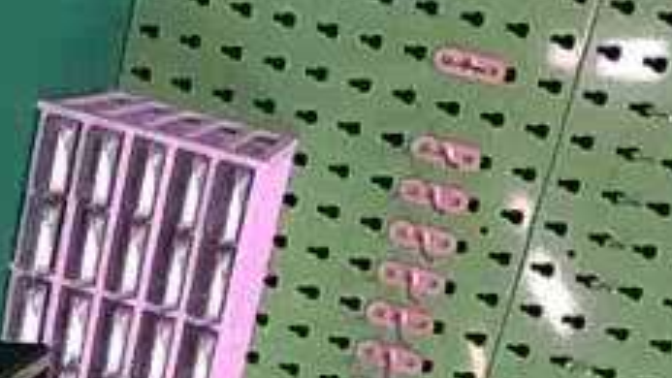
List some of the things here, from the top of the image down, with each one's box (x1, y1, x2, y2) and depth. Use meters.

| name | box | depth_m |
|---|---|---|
| pink pegboard hook | [433, 47, 512, 84] | 0.684 |
| pink pegboard hook | [410, 134, 483, 172] | 0.699 |
| pink pegboard hook | [401, 177, 474, 215] | 0.701 |
| pink pegboard hook | [390, 218, 457, 259] | 0.708 |
| pink pegboard hook | [378, 262, 448, 299] | 0.716 |
| pink pegboard hook | [367, 299, 436, 334] | 0.723 |
| pink pegboard hook | [358, 340, 425, 375] | 0.729 |

